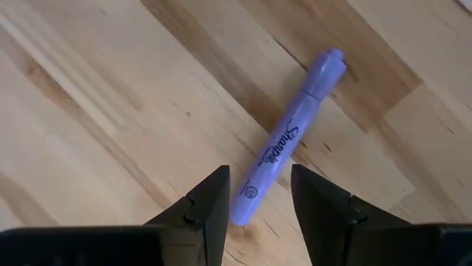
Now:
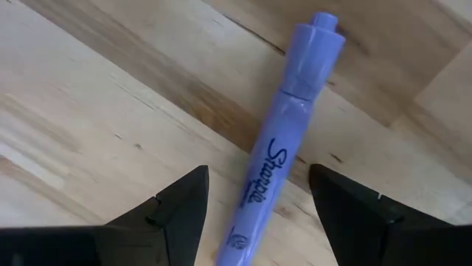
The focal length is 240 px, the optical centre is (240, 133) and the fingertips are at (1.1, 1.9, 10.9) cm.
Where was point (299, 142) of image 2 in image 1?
[307, 127]
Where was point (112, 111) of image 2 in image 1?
[177, 86]
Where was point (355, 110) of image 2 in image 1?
[345, 116]
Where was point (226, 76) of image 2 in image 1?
[265, 77]
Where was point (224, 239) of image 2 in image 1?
[240, 189]
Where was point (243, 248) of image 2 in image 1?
[252, 198]
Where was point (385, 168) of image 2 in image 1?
[359, 160]
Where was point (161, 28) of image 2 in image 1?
[229, 37]
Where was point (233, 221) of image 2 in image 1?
[250, 175]
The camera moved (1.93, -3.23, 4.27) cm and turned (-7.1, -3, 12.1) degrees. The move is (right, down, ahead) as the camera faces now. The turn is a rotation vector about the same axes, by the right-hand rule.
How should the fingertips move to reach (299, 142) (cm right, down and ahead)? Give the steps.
Match in image 1: (307, 127)
Lens distortion: small
Without the rotation = (307, 127) rotated by (7.1, 3, -12.1) degrees = (316, 81)
Shift in y = 81 − 142 = -61 px
Pixels from centre = 81 − 133 = -52 px
Depth = (focal length × move down − pixels from centre × move ahead) / shift = (240 × (-3.23) − (-52) × 4.27) / (-61) = (-775.2 − (-222.04)) / (-61) = -553.16 / (-61) = 9.1 cm
Right of the camera = (x − centre x) × depth / focal length = (299 − 240) × 9.1 / 240 = 2.2 cm
Down from the camera = (y − centre y) × depth / focal length = (142 − 133) × 9.1 / 240 = 0.3 cm
Offset = (right, down, depth) − fingertips = (2.2, 0.3, 9.1) − (1.1, 1.9, 10.9) = (1.1, -1.6, -1.8) cm
Would the fingertips close on that exact spot? no
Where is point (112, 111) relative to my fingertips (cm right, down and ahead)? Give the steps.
Match in image 1: (177, 86)
Lens distortion: small
Without the rotation = (177, 86) rotated by (7.1, 3, -12.1) degrees = (177, 69)
Shift in x = 177 − 112 = 65 px
Pixels from centre = 177 − 240 = -63 px
Depth = (focal length × move right − pixels from centre × move ahead) / shift = (240 × 1.93 − (-63) × 4.27) / 65 = (463.2 − (-269.01)) / 65 = 732.21 / 65 = 11.3 cm
Right of the camera = (x − centre x) × depth / focal length = (112 − 240) × 11.3 / 240 = -6.0 cm
Down from the camera = (y − centre y) × depth / focal length = (111 − 133) × 11.3 / 240 = -1.0 cm
Offset = (right, down, depth) − fingertips = (-6.0, -1.0, 11.3) − (1.1, 1.9, 10.9) = (-7.1, -2.9, 0.4) cm
Would the fingertips close on that exact spot? no
